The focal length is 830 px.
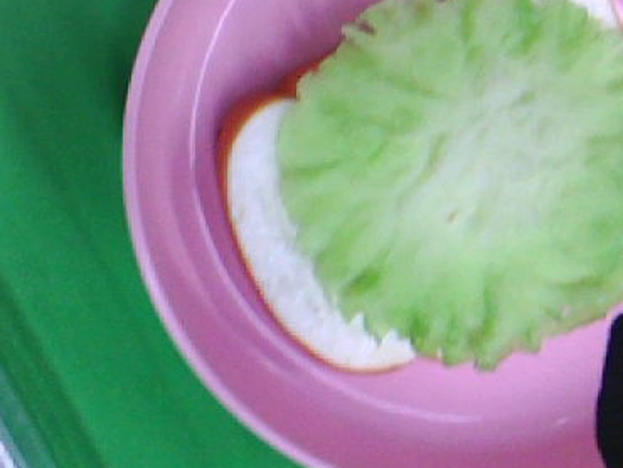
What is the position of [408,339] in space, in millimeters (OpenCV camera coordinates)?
(29, 31, 254)

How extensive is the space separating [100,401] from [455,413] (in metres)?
0.114

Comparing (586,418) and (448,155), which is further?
(586,418)

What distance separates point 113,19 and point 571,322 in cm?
16.7

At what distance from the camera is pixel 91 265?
0.263 metres

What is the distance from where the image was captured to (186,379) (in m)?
0.276

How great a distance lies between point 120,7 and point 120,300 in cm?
9.3

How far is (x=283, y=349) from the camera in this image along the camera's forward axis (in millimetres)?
257

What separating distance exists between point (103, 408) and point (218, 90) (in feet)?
0.364

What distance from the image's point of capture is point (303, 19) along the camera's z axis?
246mm

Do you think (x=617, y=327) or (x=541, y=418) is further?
(x=541, y=418)

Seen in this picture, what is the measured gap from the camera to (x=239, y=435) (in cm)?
28.3

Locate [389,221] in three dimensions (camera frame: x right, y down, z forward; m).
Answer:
(0.023, -0.004, 0.243)

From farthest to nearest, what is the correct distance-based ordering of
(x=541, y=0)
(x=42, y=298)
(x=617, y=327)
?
(x=42, y=298) > (x=541, y=0) > (x=617, y=327)

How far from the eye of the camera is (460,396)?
0.902 feet

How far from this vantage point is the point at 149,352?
0.272m

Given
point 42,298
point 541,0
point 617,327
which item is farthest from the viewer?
point 42,298

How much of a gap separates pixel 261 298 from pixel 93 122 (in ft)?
0.248

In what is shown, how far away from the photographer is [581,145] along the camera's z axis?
0.247 m

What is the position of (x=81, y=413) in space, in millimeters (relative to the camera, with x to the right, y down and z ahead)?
(-75, 58, 273)

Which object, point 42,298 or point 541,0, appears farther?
point 42,298

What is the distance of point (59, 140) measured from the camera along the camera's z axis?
0.253m

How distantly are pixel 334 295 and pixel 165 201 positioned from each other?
0.056 meters
